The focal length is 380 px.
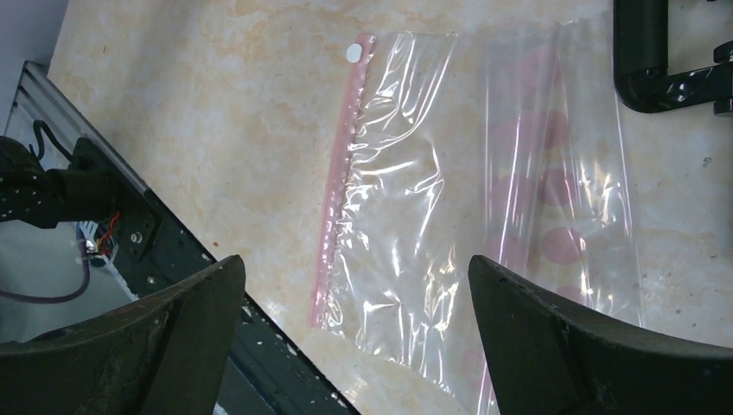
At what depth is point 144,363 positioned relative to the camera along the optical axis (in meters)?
0.080

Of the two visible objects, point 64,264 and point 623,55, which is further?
point 64,264

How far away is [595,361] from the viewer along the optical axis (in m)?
0.069

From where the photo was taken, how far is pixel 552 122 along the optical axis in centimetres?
25.3

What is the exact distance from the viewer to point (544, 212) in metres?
0.257

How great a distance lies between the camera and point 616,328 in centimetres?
8.1

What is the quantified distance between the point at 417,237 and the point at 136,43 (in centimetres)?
43.2

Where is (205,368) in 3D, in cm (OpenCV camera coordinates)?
(-4.8, 4.7, 11.0)

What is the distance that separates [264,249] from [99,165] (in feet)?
0.940

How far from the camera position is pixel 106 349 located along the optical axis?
0.222ft

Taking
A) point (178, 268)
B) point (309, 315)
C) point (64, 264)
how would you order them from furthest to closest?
1. point (64, 264)
2. point (178, 268)
3. point (309, 315)

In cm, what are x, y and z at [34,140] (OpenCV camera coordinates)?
(-52.3, -10.9, 58.0)

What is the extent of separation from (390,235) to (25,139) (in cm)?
64.4

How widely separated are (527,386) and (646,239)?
19.1 cm

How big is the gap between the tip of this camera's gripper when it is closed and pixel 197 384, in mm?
69

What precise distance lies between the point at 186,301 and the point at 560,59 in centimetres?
26.7

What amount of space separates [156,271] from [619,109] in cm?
47.7

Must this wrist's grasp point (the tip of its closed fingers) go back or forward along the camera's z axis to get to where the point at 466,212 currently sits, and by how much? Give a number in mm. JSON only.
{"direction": "forward", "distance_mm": 132}

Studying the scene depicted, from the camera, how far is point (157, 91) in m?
0.443

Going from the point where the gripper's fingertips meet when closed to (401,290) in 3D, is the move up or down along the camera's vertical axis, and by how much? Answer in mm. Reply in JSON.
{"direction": "down", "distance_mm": 46}

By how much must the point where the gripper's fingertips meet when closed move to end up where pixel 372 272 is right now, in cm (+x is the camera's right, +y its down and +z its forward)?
(0.9, 3.3, 16.9)

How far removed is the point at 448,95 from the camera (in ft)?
0.937

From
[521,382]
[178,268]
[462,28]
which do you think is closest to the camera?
[521,382]

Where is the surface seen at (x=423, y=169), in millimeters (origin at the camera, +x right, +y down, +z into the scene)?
(45, -32, 296)

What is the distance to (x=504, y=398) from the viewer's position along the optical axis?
113mm

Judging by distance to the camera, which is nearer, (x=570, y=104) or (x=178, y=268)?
(x=570, y=104)

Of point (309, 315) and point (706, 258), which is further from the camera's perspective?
point (309, 315)
